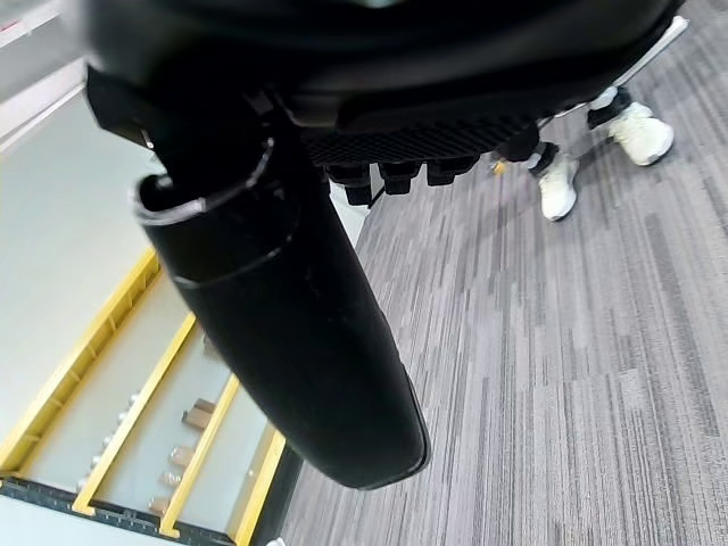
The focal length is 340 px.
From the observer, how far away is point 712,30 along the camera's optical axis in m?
0.874

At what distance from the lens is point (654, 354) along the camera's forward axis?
0.645 metres

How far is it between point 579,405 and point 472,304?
0.532m

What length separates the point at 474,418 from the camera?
37.71 inches

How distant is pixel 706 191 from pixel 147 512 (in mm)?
2505

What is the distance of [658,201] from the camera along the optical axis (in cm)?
79.3

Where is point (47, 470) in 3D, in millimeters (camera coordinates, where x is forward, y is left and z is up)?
(1550, 1458, -857)

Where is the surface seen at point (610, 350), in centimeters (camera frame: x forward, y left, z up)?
(72.4, -52.1, -14.0)

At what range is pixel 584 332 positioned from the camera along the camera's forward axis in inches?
31.37

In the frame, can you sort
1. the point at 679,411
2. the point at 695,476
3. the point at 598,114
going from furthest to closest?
the point at 598,114, the point at 679,411, the point at 695,476

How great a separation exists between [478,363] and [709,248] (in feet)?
1.947

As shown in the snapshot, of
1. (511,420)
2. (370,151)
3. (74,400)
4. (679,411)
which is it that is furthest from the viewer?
(74,400)

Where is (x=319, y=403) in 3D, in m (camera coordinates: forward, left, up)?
(0.072, 0.009, -0.025)

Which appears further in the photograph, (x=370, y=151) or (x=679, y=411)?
(x=679, y=411)

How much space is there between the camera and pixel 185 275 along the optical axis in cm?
6.0

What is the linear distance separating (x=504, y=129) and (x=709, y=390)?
74.1 cm

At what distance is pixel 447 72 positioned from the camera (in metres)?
0.055

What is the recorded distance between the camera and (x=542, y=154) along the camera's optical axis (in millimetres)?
1044

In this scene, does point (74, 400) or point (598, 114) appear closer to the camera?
point (598, 114)

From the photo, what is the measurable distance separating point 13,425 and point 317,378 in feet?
7.701

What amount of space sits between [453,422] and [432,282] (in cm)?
69.0

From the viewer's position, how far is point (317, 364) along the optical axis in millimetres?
68

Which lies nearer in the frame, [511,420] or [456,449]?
[511,420]
